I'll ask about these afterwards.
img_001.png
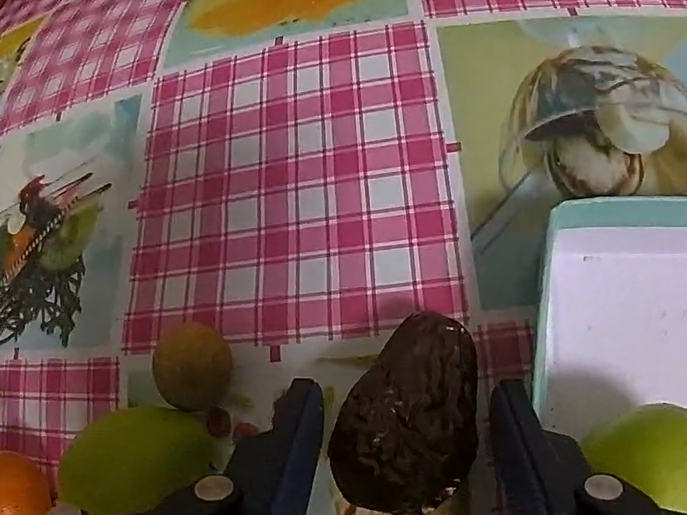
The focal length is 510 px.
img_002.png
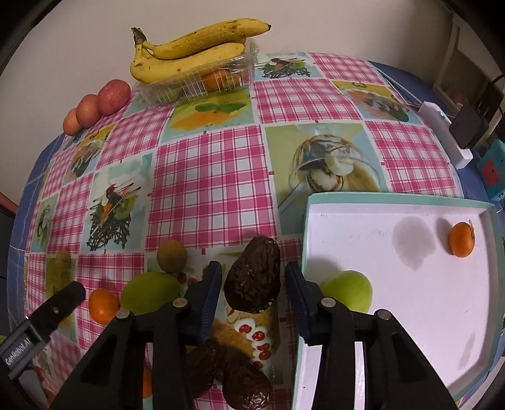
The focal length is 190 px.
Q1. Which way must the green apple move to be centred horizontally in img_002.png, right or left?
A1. left

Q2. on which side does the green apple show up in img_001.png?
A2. right

